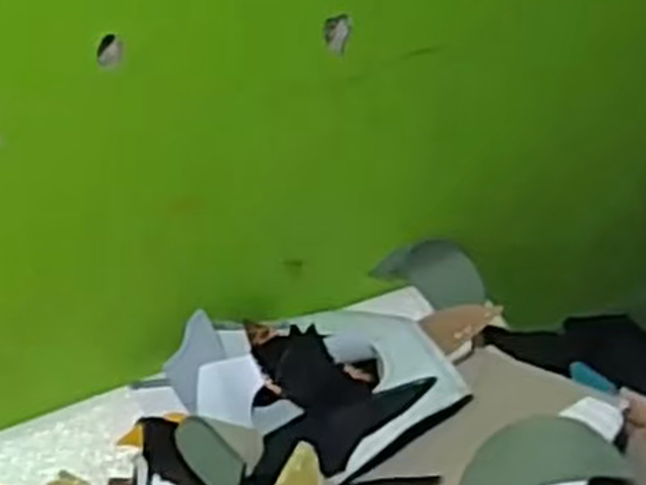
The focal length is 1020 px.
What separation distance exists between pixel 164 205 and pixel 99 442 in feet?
0.68

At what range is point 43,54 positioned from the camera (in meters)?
0.58

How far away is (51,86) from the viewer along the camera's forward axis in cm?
59.5

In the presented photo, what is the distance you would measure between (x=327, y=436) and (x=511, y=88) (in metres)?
0.29

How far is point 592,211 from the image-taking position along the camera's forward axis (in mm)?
931

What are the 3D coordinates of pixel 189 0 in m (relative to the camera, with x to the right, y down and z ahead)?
(-0.080, -0.139, 0.601)

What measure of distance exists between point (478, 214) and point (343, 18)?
266 millimetres

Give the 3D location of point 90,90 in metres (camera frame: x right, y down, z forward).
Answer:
(-0.141, -0.091, 0.609)

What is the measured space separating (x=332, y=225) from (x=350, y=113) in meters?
0.10

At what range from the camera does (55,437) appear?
76.8cm

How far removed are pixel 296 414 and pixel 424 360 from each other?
0.10 m

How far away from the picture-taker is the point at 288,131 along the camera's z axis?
2.284 feet

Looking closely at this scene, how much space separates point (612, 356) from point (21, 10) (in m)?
0.68

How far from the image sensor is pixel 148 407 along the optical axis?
2.567ft

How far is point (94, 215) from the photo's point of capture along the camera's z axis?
66.8cm

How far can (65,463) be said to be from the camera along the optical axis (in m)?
0.75

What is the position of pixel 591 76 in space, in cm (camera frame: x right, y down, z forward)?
(19.9, -12.4, 83.0)

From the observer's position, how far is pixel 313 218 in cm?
76.8
